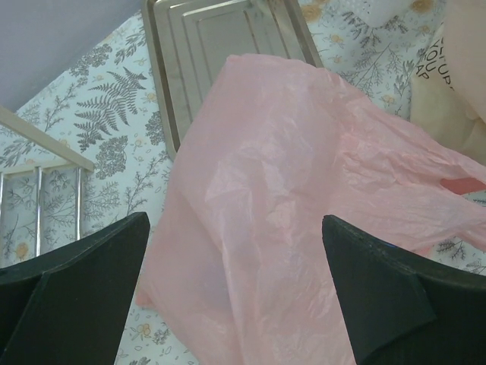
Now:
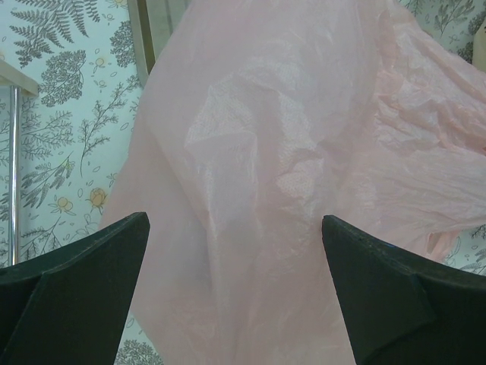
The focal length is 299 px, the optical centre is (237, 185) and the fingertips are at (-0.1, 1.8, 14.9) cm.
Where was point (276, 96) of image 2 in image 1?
[260, 163]
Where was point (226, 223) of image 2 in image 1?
[235, 247]
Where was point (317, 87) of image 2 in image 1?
[288, 157]
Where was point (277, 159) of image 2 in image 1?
[265, 203]
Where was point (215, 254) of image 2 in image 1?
[227, 272]
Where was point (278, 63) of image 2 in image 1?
[260, 143]
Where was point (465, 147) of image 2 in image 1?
[419, 182]
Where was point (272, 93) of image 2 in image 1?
[258, 162]
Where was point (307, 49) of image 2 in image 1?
[278, 132]
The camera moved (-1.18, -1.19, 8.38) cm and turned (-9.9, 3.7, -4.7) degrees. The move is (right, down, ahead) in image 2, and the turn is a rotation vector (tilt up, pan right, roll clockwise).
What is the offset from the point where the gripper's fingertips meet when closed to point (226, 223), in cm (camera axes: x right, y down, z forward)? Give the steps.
Match in image 1: (235, 247)
Lens distortion: small
Corrected for the turn = (235, 247) rotated by (9.9, -3.7, 4.7) degrees = (213, 193)
Parallax in y = 193 − 223 = -30 px
Pixels from centre = 193 − 185 = 8 px
Depth = (focal length × move down − pixels from centre × move ahead) ÷ parallax = (299 × (-1.19) − 8 × 8.38) ÷ (-30) = (-355.81 − 67.04) ÷ (-30) = -422.85 ÷ (-30) = 14.1 cm
Right of the camera = (x − centre x) × depth ÷ focal length = (226 − 237) × 14.1 ÷ 299 = -0.5 cm
Down from the camera = (y − centre y) × depth ÷ focal length = (223 − 185) × 14.1 ÷ 299 = 1.8 cm
Offset = (right, down, depth) − fingertips = (-0.5, 1.8, 14.1) − (-0.1, 1.8, 14.9) = (-0.4, 0.0, -0.8) cm
Between the fingers? yes
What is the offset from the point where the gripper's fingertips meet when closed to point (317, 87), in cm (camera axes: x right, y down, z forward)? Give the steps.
Match in image 1: (288, 157)
Lens distortion: small
Corrected for the turn = (288, 157) rotated by (9.9, -3.7, 4.7) degrees = (274, 108)
Parallax in x = 274 − 317 = -43 px
Pixels from centre = 274 − 237 = 37 px
Depth = (focal length × move right − pixels from centre × move ahead) ÷ parallax = (299 × (-1.18) − 37 × 8.38) ÷ (-43) = (-352.82 − 310.06) ÷ (-43) = -662.88 ÷ (-43) = 15.4 cm
Right of the camera = (x − centre x) × depth ÷ focal length = (317 − 237) × 15.4 ÷ 299 = 4.1 cm
Down from the camera = (y − centre y) × depth ÷ focal length = (87 − 185) × 15.4 ÷ 299 = -5.0 cm
Offset = (right, down, depth) − fingertips = (4.1, -5.0, 15.4) − (-0.1, 1.8, 14.9) = (4.2, -6.8, 0.5) cm
Between the fingers? no
